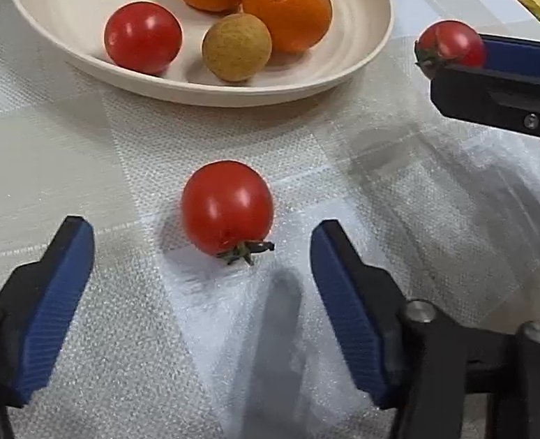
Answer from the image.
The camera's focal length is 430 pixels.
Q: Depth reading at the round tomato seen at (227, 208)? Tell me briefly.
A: About 147 mm from the camera.
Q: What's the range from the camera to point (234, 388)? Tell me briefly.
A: That's 151 mm.
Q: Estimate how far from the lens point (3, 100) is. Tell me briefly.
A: I'd estimate 176 mm.
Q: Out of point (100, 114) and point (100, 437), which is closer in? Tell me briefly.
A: Should be point (100, 437).
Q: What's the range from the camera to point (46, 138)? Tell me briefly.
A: The depth is 175 mm.
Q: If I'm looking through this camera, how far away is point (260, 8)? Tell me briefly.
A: The depth is 200 mm.
